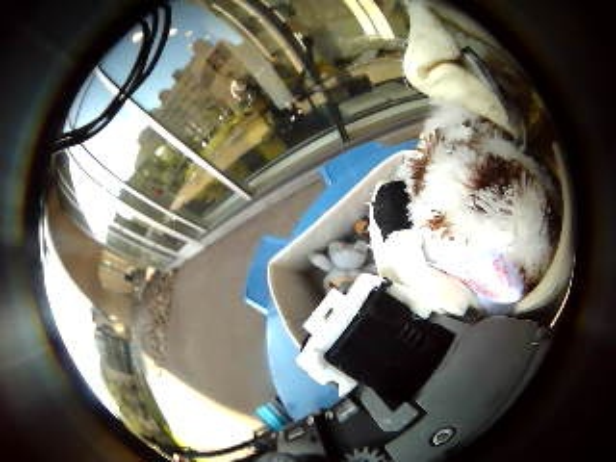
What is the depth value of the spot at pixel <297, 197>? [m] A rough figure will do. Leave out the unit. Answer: 1.7
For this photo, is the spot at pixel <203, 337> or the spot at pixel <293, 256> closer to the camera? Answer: spot at pixel <293, 256>
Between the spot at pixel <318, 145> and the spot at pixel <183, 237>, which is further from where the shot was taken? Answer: spot at pixel <183, 237>
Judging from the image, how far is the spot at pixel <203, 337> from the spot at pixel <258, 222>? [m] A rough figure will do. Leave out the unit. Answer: 1.9
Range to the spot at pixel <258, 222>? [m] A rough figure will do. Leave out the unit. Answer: 1.9
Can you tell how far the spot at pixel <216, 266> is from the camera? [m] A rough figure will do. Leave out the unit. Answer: 2.0
